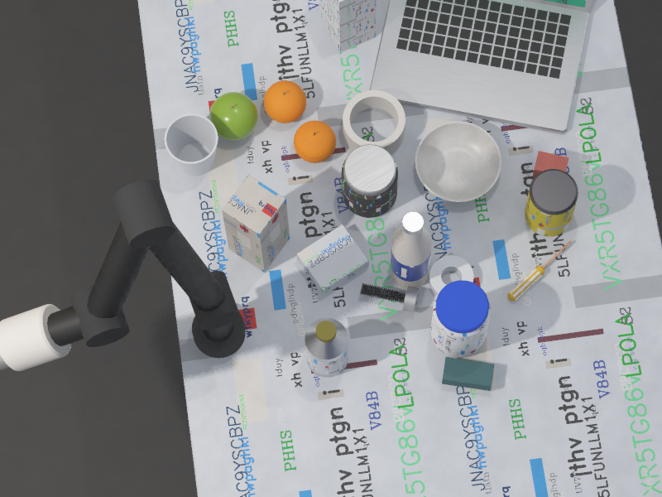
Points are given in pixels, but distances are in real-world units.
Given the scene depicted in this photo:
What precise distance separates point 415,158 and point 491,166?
12.0 centimetres

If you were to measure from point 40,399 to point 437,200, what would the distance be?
1.02 meters

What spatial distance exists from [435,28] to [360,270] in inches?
16.62

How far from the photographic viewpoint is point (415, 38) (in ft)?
11.69

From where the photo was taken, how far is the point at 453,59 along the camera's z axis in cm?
355.3

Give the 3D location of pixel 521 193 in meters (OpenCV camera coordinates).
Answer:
(0.298, -0.086, 3.493)

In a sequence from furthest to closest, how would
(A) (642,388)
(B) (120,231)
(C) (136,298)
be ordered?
(C) (136,298) > (A) (642,388) > (B) (120,231)

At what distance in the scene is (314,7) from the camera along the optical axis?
359.8cm

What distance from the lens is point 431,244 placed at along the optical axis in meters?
3.32

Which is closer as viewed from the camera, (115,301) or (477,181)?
(115,301)

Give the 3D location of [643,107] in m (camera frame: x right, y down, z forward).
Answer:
(0.602, -0.272, 4.304)

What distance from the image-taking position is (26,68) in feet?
14.26

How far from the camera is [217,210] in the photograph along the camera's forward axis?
3.49 m

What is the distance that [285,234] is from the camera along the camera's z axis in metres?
3.43

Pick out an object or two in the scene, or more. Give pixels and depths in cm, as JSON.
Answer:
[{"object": "bottle", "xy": [327, 347], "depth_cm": 329.2}, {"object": "bowl", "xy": [458, 161], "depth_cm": 350.7}]

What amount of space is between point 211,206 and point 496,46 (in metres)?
0.52

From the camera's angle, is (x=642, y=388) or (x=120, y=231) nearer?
(x=120, y=231)

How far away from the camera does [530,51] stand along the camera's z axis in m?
3.56
